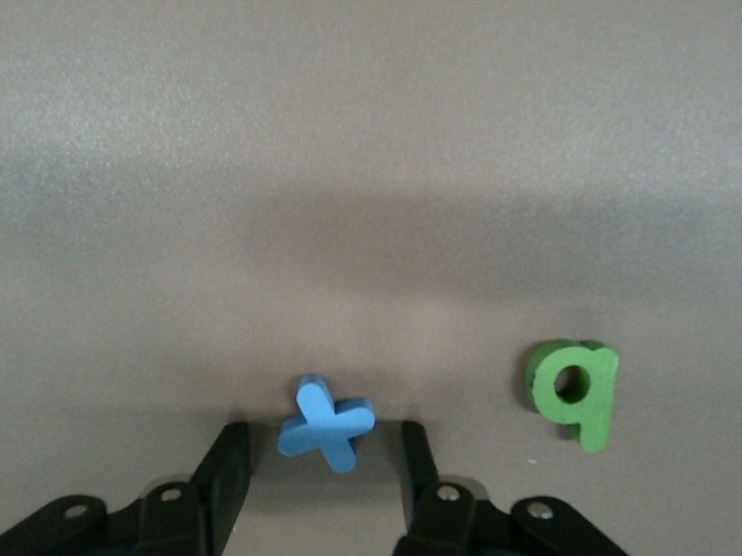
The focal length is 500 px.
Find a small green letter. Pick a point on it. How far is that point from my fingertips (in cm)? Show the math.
Where the fingertips would meet: at (324, 468), depth ≈ 16.4 cm
Small green letter: at (581, 406), depth ≈ 14.4 cm
Forward = object depth − fingertip depth = 14.4 − 16.4 = -2.0 cm
Right of the fingertips ≈ 7.6 cm
Down from the fingertips ≈ -2.5 cm
Distance = √(forward² + right² + down²) = √((-2.0)² + 7.6² + (-2.5)²) = 8.2 cm
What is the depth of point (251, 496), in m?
0.158
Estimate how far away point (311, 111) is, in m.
0.137
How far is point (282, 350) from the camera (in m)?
0.149
